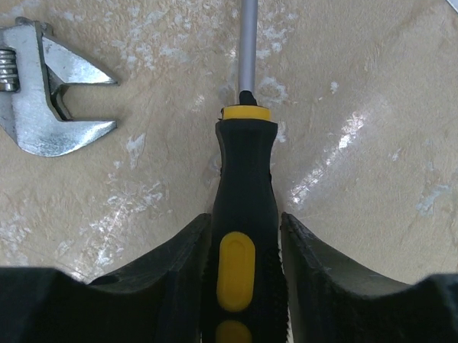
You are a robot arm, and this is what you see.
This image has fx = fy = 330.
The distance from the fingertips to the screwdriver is 4.2 cm.
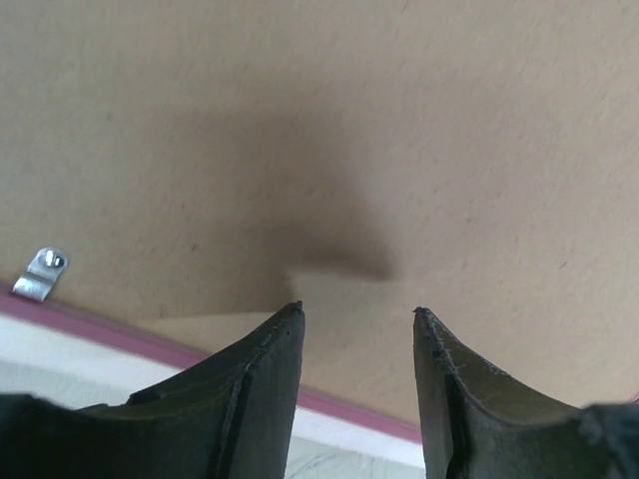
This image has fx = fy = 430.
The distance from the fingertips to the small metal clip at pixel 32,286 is 10.1 cm.
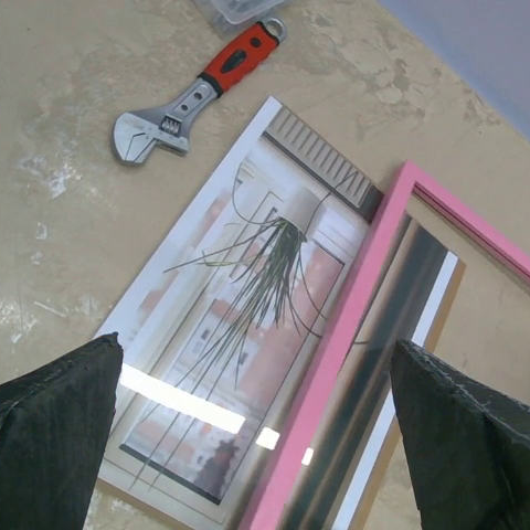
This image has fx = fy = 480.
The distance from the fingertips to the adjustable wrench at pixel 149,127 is 34.0 cm.
